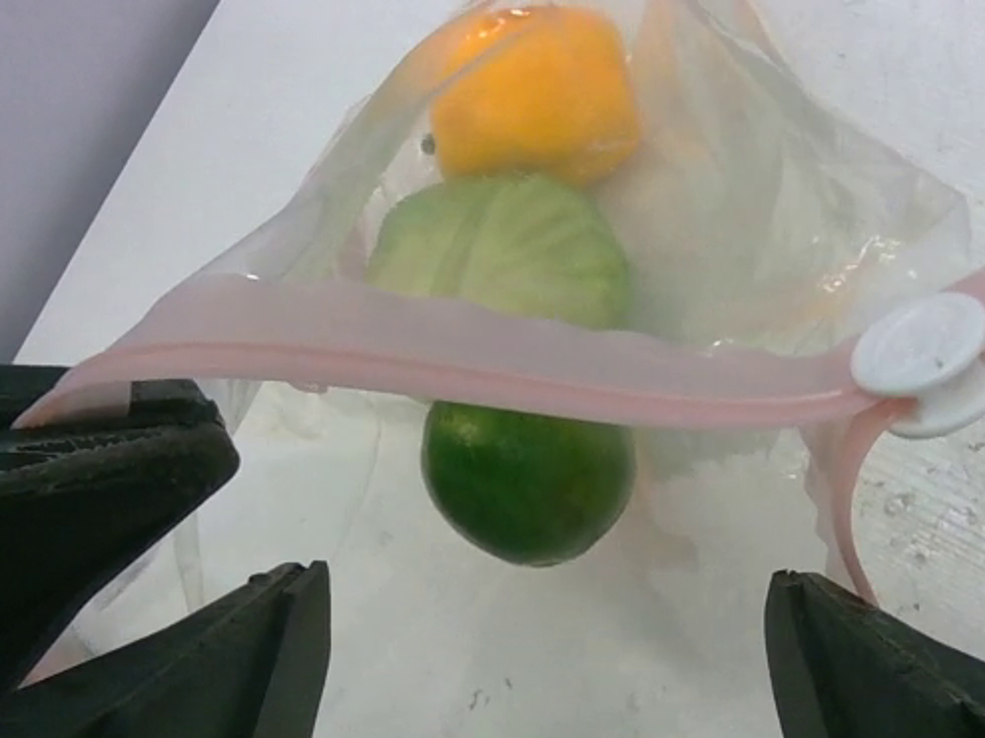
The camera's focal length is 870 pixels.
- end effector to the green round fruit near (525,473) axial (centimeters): 7.4
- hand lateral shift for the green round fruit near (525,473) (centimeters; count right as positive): -0.8
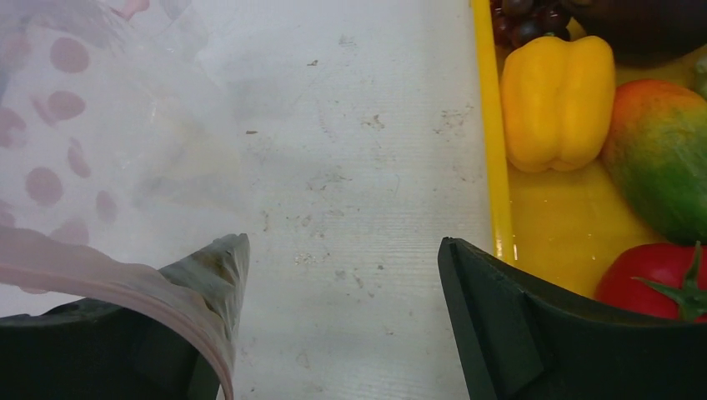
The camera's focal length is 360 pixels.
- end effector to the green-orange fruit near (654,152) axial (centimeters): 7.2
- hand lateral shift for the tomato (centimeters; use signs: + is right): 16.1
